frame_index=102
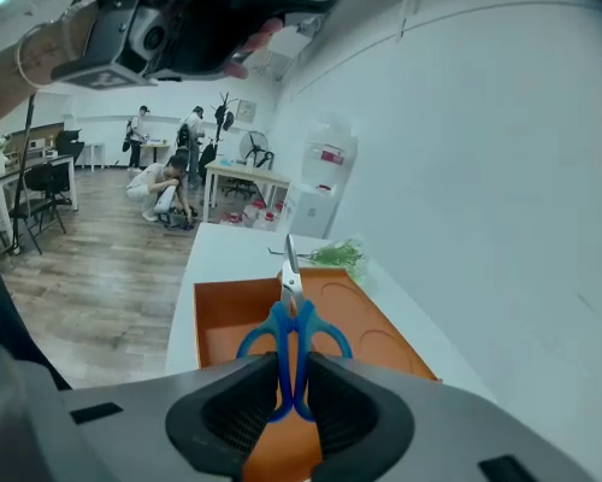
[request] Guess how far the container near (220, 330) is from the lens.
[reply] 8.9 inches
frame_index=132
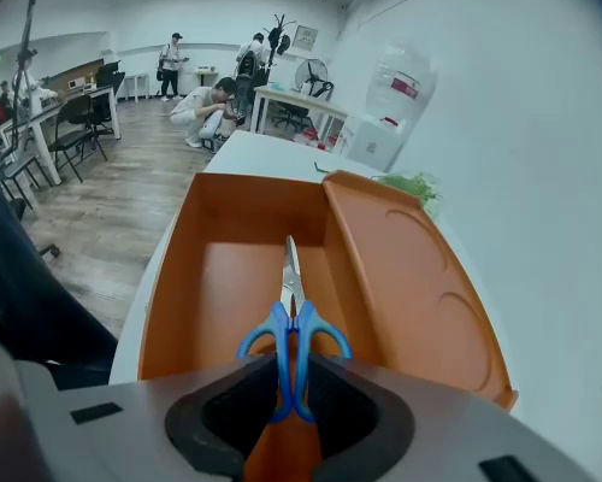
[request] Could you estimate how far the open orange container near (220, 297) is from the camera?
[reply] 5.5 inches
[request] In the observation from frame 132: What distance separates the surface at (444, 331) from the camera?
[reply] 4.2 inches
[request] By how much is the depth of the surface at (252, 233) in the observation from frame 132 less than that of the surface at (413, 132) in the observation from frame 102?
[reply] 22.8 inches
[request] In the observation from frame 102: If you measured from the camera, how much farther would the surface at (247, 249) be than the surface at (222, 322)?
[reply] 8.5 inches
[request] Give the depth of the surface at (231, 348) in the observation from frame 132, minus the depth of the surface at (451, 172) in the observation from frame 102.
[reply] -18.9 inches
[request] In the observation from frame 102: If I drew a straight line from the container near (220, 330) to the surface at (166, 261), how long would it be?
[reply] 56.0 inches
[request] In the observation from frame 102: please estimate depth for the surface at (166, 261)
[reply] 49.7 inches
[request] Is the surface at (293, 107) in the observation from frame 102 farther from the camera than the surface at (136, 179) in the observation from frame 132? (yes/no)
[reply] yes
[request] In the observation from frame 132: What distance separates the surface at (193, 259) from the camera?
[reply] 5.7 inches
